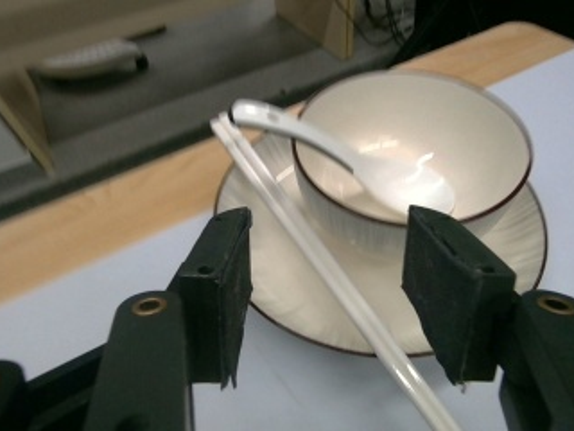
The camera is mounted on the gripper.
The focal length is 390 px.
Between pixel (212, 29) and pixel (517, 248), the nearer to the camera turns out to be pixel (517, 248).
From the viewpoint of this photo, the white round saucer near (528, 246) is 197mm away.
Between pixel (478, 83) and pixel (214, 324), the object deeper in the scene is pixel (478, 83).
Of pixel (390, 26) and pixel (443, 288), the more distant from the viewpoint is pixel (390, 26).
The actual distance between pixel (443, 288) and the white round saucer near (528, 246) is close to 147mm.
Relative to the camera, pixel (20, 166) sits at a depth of 1217mm.
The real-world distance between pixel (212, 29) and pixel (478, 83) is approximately 1687mm.
